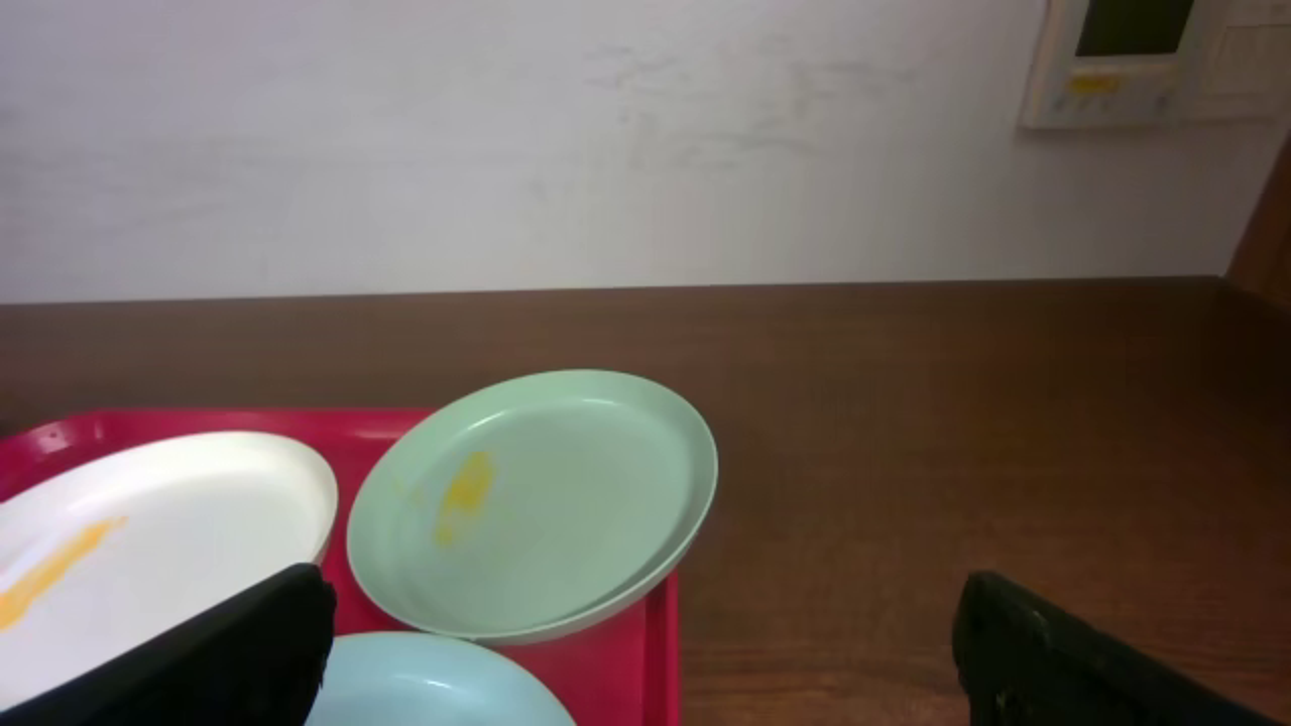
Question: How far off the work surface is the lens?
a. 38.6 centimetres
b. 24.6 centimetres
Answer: b

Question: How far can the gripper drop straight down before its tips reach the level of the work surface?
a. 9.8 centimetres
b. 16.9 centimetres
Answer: b

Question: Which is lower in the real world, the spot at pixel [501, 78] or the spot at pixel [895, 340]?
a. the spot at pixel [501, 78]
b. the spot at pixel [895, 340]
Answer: b

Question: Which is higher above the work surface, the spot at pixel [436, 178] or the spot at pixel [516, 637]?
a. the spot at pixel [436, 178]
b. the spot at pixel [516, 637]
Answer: a

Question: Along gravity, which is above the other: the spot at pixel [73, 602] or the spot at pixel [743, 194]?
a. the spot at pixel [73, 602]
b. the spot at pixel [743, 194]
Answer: b

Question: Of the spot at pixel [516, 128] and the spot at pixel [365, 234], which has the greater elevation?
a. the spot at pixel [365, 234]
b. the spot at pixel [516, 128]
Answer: b

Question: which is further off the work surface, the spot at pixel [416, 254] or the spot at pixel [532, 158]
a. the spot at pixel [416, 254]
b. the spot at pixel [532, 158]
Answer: b

